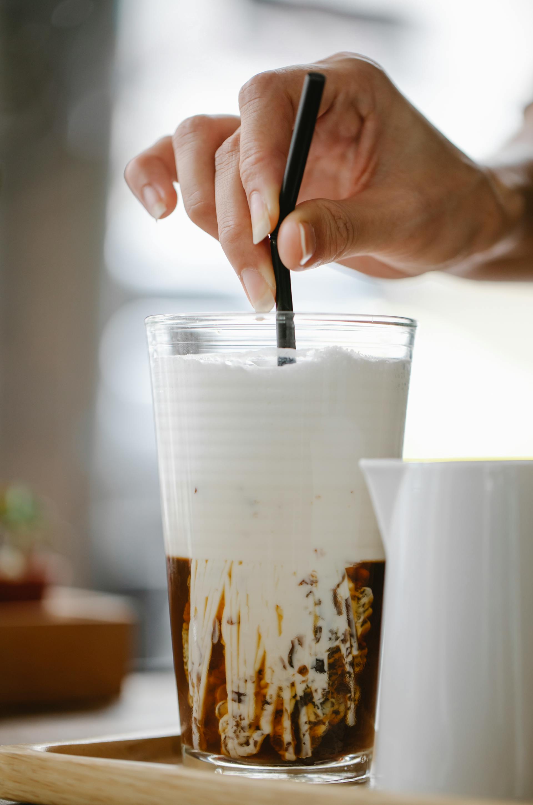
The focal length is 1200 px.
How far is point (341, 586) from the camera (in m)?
0.371
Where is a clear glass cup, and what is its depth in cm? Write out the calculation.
Pixel: (275, 532)
Edge pixels: (272, 313), (278, 777)
Span in pixels = √((278 - 272)² + (777 - 313)²) = 464 px
Physical span ≈ 14.5 cm
Distance = focal length · physical span / span in pixels = 1200 · 14.5 / 464 = 37.5 cm
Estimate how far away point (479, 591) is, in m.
0.313
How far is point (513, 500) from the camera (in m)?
0.313
